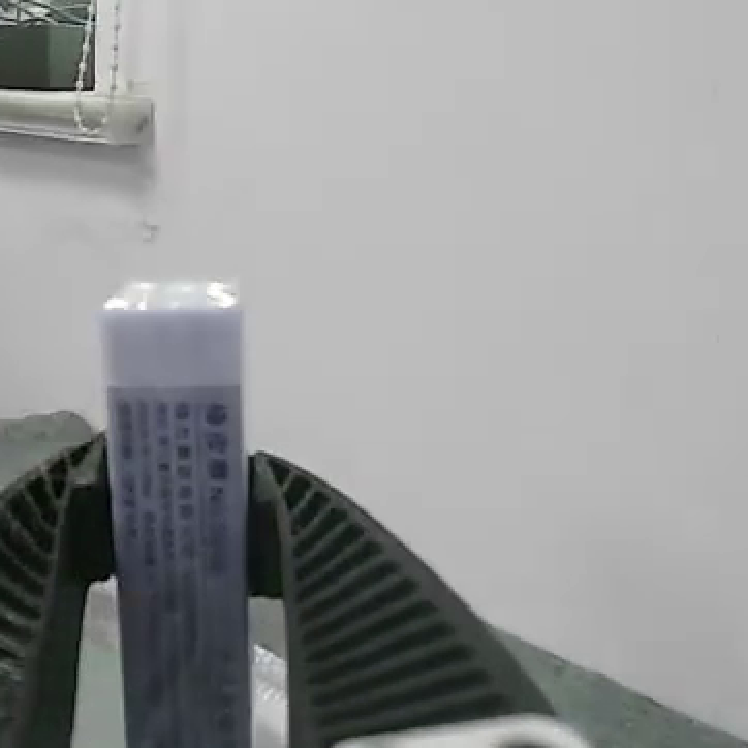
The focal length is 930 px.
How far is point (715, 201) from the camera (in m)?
0.416
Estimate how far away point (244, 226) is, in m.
0.609
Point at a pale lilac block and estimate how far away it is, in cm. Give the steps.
Position in the image: (176, 403)
Edge pixels: (114, 530), (244, 525)
Size in pixels = √((244 − 114)² + (530 − 525)²) = 130 px
Actual size ≈ 1.6 cm
Distance = focal length × actual size ÷ size in pixels = 930 × 1.6 ÷ 130 = 11.4 cm
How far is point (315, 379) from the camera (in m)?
0.583
